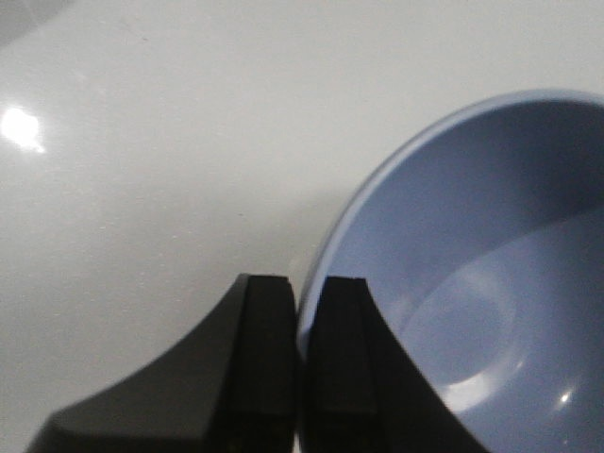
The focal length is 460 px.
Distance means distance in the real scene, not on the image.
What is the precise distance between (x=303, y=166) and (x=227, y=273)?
3.47 inches

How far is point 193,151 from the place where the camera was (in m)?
0.309

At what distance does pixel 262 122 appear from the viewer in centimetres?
32.1

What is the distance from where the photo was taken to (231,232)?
0.302 m

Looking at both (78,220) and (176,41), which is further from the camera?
(176,41)

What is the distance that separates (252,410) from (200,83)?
0.920 feet

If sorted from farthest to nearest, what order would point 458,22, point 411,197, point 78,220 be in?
point 458,22 > point 78,220 > point 411,197

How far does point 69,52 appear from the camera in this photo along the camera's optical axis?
0.310 m

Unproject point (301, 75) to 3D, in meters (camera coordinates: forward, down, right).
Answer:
(0.332, -0.094, -0.001)

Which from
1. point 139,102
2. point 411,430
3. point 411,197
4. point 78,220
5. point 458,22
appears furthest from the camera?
point 458,22

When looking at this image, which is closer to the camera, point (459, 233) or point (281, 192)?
point (459, 233)

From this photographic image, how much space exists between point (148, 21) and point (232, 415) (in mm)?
313

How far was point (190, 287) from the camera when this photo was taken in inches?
11.47

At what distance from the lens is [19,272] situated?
277mm

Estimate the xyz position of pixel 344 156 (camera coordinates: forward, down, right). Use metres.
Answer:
(0.325, -0.035, 0.030)

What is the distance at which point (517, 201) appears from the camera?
0.519 ft

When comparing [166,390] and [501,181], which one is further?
[501,181]

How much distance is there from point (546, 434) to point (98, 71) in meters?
0.315

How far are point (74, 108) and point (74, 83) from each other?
17 mm

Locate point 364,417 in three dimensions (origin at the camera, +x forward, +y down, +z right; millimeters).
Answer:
(70, 32, 9)

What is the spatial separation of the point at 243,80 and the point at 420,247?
212 millimetres

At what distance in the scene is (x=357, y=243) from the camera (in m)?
0.144

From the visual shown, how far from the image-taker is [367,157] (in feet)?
1.074
